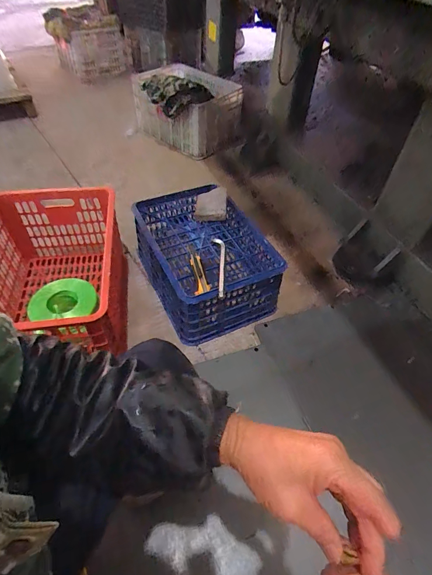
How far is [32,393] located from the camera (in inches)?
11.67

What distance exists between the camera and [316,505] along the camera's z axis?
0.918 ft

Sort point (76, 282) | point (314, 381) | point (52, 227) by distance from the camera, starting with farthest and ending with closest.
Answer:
1. point (52, 227)
2. point (76, 282)
3. point (314, 381)

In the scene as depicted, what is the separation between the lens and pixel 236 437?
0.992 feet

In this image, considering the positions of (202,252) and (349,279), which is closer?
(202,252)

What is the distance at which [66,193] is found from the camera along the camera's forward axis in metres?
1.015

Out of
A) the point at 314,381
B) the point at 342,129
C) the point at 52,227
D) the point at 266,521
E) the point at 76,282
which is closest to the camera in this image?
the point at 266,521

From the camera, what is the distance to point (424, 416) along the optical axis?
869 mm

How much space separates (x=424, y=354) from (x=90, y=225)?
1.075 meters

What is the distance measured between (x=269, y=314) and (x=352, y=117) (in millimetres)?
1029

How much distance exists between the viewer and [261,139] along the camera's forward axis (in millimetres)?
1615

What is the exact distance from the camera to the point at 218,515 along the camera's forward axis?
699 mm

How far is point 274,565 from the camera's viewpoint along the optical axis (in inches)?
25.65

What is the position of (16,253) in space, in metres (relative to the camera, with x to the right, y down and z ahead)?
(-0.622, -0.104, 1.054)

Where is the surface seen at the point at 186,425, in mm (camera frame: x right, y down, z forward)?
(-26, 121, 296)

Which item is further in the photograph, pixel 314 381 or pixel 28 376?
pixel 314 381

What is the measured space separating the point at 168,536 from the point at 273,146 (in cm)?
150.4

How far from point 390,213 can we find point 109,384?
1.021m

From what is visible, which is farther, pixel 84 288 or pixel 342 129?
pixel 342 129

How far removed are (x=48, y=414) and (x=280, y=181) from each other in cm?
154.4

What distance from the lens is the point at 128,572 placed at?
0.634 metres

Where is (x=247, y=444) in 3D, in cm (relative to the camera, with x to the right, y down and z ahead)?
(2.8, 13.8, 29.8)

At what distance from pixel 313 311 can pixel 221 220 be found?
40.8 centimetres
